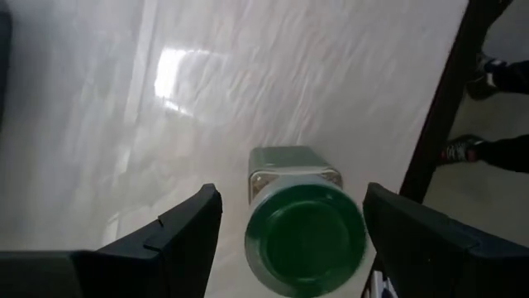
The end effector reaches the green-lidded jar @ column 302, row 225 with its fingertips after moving 0 centimetres right, 0 centimetres down and 2 centimetres back.
